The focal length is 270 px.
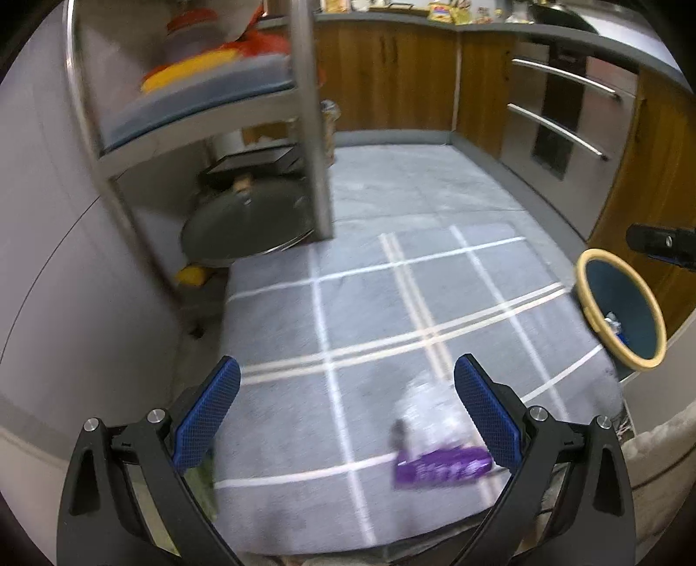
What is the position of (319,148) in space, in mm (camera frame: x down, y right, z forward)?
(-182, -35, 322)

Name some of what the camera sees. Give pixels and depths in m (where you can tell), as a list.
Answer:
- purple wrapper [442,469]: 0.175 m
- oven [566,126]
- grey checked mat [370,314]: 0.331 m
- steel shelf rack [311,122]: 0.293 m

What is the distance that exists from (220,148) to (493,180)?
48.86 inches

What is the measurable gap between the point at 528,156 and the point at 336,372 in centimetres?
108.8

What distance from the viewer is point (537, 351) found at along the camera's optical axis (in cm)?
27.1

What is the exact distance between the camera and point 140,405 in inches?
14.48

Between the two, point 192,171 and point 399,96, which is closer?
point 192,171

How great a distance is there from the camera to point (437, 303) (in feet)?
1.102

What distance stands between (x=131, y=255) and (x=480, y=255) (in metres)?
0.612

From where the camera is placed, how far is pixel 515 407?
0.068 meters

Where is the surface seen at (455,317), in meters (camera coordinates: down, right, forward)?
(0.040, 0.140, 0.320)

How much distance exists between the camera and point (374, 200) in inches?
37.45

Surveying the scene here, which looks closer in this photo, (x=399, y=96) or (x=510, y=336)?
(x=510, y=336)

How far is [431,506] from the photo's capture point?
0.173 metres

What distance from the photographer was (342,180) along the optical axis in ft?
3.538

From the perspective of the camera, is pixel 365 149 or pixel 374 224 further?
pixel 365 149

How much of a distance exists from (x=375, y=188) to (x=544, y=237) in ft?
2.294

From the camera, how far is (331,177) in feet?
3.615
